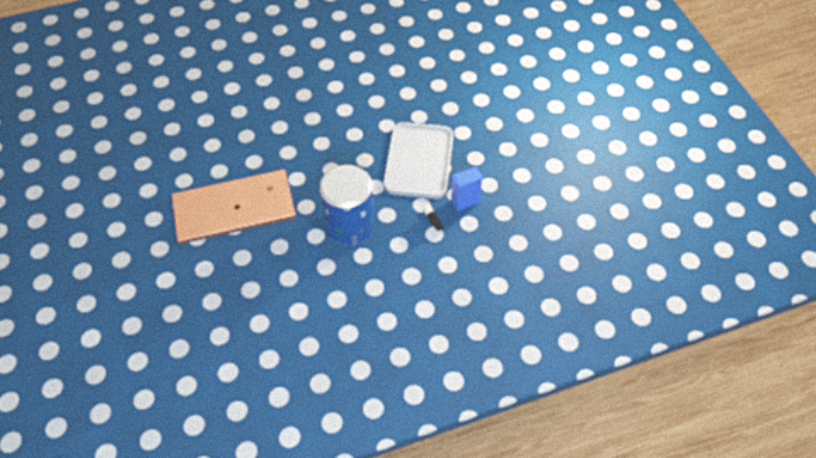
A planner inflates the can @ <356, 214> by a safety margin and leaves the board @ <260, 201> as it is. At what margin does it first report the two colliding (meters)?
0.050 metres
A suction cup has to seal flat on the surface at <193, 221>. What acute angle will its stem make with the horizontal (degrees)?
90°
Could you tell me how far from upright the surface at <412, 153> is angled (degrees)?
90°
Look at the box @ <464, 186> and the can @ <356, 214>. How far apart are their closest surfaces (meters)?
0.125 metres
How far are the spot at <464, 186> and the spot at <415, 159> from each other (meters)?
0.135 metres
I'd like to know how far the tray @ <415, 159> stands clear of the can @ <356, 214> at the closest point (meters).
0.047 metres
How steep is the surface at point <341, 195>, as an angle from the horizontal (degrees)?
2°
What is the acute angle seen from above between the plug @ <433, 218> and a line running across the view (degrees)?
62°
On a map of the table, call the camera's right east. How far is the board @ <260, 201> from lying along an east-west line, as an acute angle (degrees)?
15°
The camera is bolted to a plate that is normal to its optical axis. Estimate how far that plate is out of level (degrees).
32°
